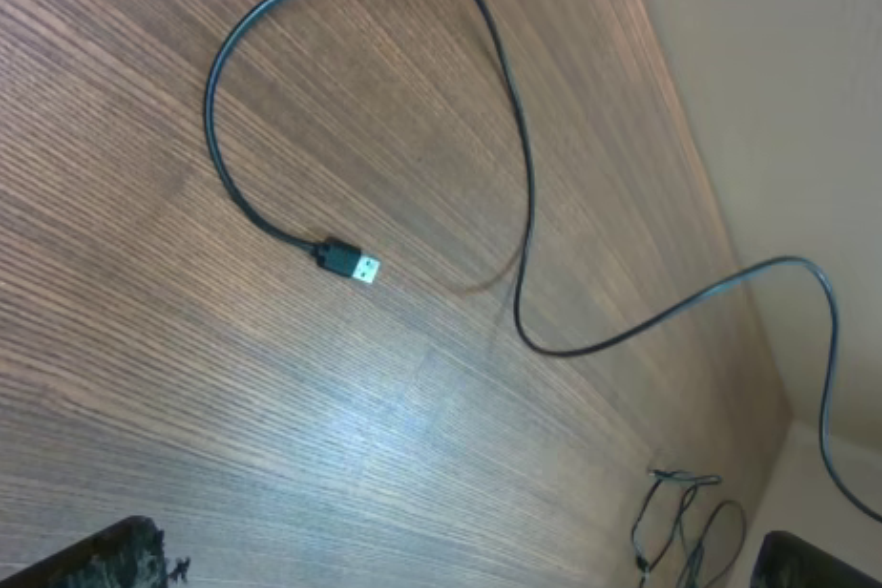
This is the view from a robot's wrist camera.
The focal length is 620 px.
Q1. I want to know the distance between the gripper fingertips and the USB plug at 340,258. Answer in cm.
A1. 21.2 cm

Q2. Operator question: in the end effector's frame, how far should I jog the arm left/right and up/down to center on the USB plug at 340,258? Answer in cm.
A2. left: 5.8 cm, down: 2.2 cm

